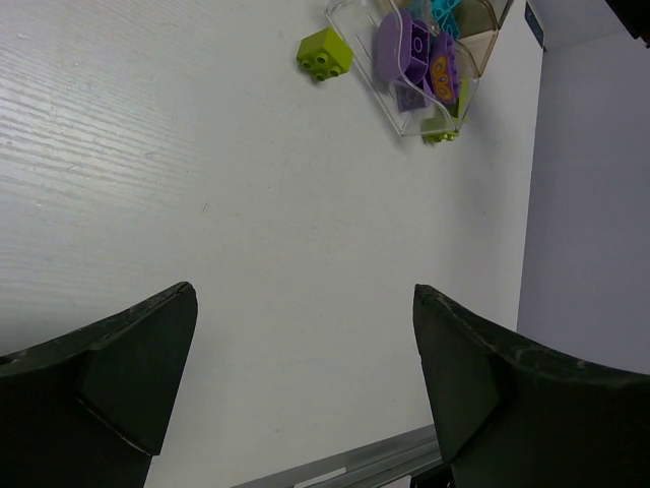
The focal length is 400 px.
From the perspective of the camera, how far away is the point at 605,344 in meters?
0.672

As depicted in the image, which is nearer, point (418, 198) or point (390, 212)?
point (390, 212)

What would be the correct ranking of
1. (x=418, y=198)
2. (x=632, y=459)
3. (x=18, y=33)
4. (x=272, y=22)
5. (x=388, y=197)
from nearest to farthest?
(x=632, y=459) < (x=18, y=33) < (x=272, y=22) < (x=388, y=197) < (x=418, y=198)

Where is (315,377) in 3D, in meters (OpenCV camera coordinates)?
(-0.002, 0.116, 0.357)

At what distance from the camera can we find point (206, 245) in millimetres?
275

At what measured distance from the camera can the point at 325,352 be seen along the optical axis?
36.4cm

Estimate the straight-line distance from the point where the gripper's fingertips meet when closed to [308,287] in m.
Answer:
0.197

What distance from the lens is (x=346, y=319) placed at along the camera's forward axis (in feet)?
1.258

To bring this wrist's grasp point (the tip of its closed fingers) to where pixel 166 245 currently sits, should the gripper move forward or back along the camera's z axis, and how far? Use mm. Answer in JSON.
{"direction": "forward", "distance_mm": 105}

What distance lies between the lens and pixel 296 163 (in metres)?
0.329

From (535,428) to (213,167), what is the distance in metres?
0.252

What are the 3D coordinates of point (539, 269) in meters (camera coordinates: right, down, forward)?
(0.426, 0.042, 0.757)

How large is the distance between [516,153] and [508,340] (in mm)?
687

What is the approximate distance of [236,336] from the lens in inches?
11.64

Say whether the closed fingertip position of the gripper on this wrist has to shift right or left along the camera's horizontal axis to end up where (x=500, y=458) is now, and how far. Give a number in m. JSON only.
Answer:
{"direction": "right", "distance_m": 0.041}

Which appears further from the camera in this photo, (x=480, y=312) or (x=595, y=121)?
(x=595, y=121)

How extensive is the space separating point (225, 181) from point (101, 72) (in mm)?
98

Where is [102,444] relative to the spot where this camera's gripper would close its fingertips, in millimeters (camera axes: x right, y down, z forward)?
(-42, 26, -63)

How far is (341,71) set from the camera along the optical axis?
32.3cm

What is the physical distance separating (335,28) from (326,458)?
0.393 m

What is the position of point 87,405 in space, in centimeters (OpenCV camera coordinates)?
(-4.7, 3.2, 8.1)

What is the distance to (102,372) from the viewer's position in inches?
3.37

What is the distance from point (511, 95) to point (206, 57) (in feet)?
1.860

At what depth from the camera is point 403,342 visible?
0.455 metres

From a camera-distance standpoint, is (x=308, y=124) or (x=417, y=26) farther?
(x=417, y=26)

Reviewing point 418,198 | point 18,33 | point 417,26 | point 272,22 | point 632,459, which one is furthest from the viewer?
point 418,198

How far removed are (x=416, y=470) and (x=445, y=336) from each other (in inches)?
18.35
